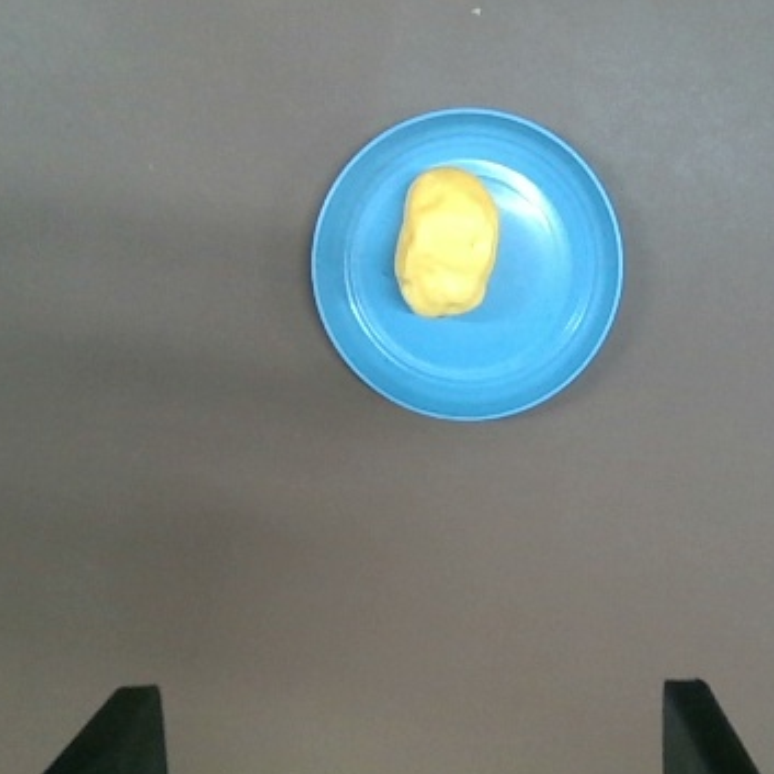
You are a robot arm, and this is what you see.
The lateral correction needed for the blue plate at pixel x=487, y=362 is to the right.
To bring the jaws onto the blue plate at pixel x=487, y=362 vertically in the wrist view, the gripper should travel 0.03 metres up.
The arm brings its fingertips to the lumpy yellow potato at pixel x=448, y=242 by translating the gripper 0.00 metres to the right, 0.11 metres up and 0.36 metres forward.
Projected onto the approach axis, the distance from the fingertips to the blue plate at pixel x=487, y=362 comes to 0.41 metres.
